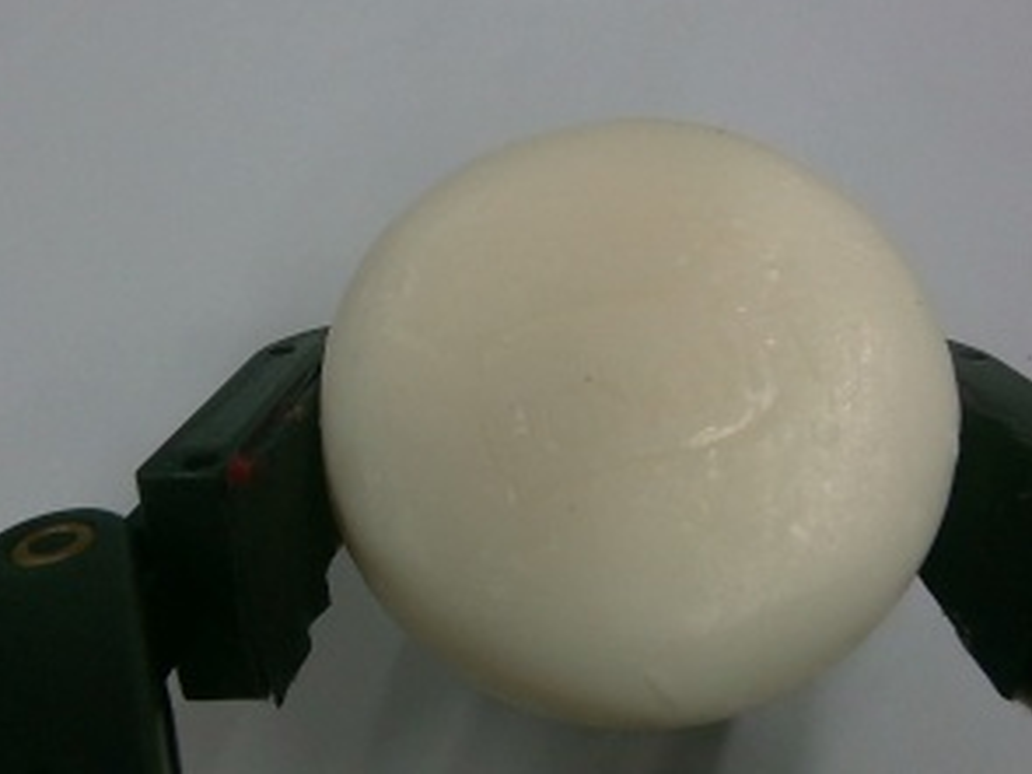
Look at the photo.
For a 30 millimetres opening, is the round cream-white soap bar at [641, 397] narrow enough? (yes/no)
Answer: no
